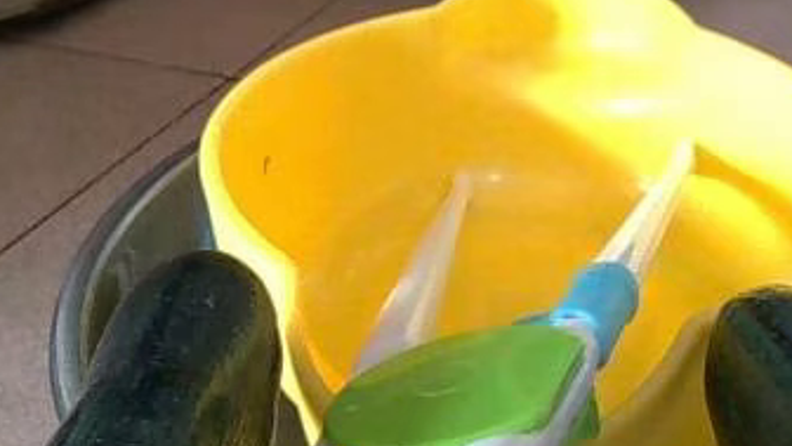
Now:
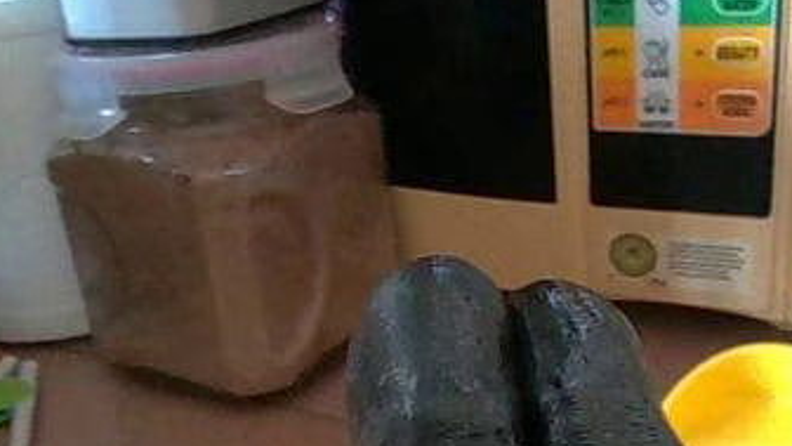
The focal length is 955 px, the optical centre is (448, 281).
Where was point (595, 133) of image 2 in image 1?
out of view
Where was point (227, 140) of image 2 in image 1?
out of view
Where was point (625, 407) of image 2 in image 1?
on the gripper
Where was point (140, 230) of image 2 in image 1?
out of view
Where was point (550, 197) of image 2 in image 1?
out of view
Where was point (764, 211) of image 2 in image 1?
out of view
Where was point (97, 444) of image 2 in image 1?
out of view
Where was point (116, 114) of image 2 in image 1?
out of view
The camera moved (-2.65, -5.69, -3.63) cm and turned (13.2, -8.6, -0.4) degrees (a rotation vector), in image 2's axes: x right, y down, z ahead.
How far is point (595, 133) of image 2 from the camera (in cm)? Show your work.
In image 1: out of view, so can't triangulate
Depth by eye ≈ 38.4 cm
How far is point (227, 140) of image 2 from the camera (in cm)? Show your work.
In image 1: out of view, so can't triangulate
Depth by eye ≈ 35.6 cm
